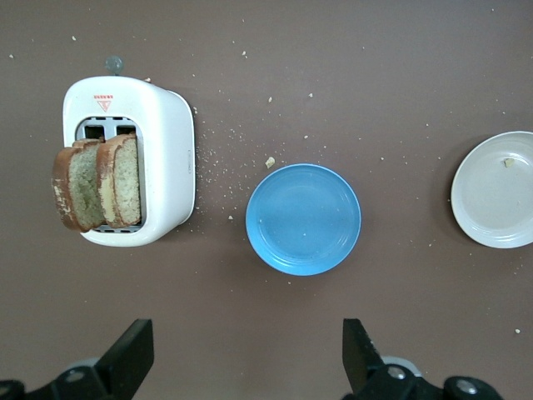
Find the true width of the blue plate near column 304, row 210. 19.6 centimeters.
